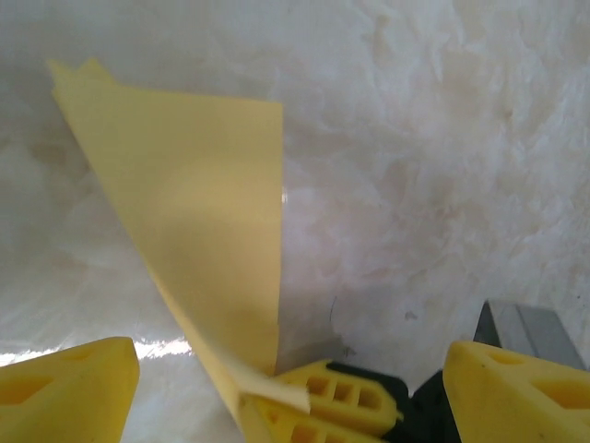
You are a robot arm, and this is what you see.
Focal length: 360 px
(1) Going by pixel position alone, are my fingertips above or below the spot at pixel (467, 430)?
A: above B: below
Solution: A
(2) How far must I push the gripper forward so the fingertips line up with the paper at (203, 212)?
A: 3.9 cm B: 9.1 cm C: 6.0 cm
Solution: C
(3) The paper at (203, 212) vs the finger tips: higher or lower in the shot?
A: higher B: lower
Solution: A
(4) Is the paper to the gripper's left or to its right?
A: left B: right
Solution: A
